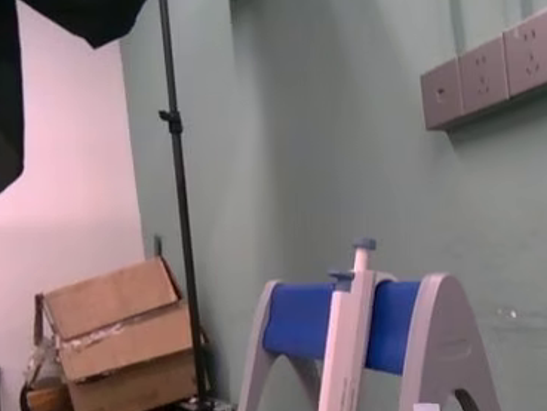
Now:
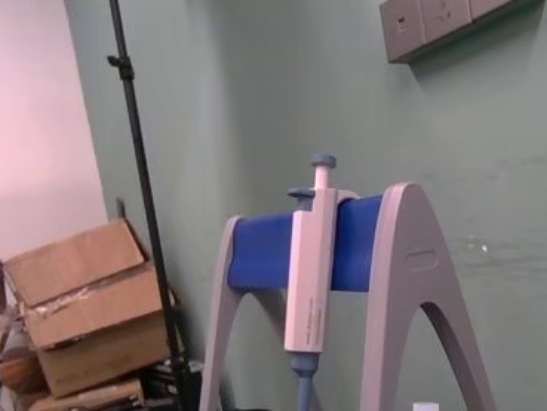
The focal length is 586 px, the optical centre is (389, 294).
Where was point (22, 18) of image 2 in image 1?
[81, 64]
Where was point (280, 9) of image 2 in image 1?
[324, 72]
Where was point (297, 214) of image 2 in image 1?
[336, 294]
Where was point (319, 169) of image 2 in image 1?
[359, 251]
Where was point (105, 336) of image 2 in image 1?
[135, 371]
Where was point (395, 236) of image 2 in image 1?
[430, 326]
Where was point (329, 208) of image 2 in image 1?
[367, 290]
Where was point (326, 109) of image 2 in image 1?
[364, 168]
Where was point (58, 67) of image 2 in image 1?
[109, 109]
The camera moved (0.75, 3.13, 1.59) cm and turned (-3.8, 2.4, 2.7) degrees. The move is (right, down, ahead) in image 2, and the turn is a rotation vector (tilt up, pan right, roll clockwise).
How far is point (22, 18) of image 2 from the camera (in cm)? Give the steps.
Same point in image 1: (81, 64)
Lens distortion: small
Corrected for the turn = (81, 64) rotated by (3.8, -2.4, -2.7) degrees = (27, 28)
Parallax in y = 28 − 18 = 10 px
Pixels from centre = 28 − 294 = -266 px
Depth = (focal length × move down − pixels from centre × move ahead) ÷ parallax = (586 × 3.13 − (-266) × 1.59) ÷ 10 = (1834.18 − (-422.94)) ÷ 10 = 2257.12 ÷ 10 = 225.7 cm
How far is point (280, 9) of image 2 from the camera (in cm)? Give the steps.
Same point in image 1: (324, 72)
Lens distortion: small
Corrected for the turn = (324, 72) rotated by (3.8, -2.4, -2.7) degrees = (285, 29)
Parallax in y = 29 − 9 = 20 px
Pixels from centre = 29 − 294 = -265 px
Depth = (focal length × move down − pixels from centre × move ahead) ÷ parallax = (586 × 3.13 − (-265) × 1.59) ÷ 20 = (1834.18 − (-421.35)) ÷ 20 = 2255.53 ÷ 20 = 112.8 cm
